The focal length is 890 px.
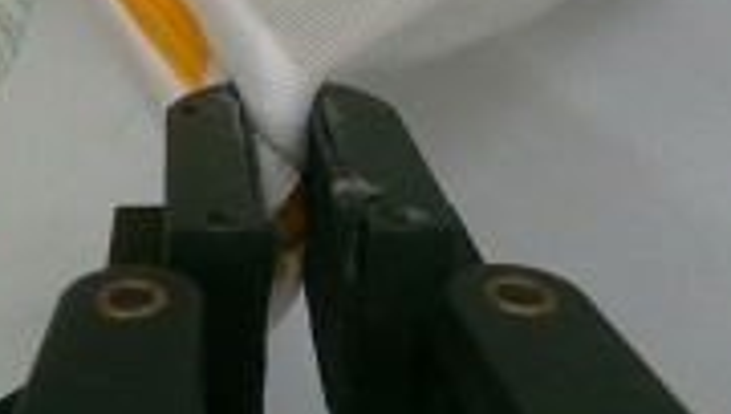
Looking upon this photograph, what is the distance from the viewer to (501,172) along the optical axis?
16.4 cm

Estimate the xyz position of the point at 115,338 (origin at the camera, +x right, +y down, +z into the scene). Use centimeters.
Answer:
(-1.9, 1.0, 6.5)

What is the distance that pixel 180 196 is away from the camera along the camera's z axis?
81 millimetres

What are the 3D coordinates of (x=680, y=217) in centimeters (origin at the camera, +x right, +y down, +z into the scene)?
(5.2, 0.1, 16.0)

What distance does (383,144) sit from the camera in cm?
9.2

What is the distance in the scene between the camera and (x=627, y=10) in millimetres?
172

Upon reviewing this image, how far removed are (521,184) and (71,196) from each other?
0.083 meters

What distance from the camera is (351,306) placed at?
0.079 m

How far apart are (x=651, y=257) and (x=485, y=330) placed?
98 mm

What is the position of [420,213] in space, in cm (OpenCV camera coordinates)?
(0.4, 0.0, 8.0)

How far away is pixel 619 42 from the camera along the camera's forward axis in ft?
0.556

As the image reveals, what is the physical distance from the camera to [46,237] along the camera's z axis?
6.39 inches

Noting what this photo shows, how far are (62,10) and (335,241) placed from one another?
11.4 cm

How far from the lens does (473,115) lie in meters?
0.168

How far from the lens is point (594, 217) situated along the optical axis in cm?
16.1

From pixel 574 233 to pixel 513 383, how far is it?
10.0cm
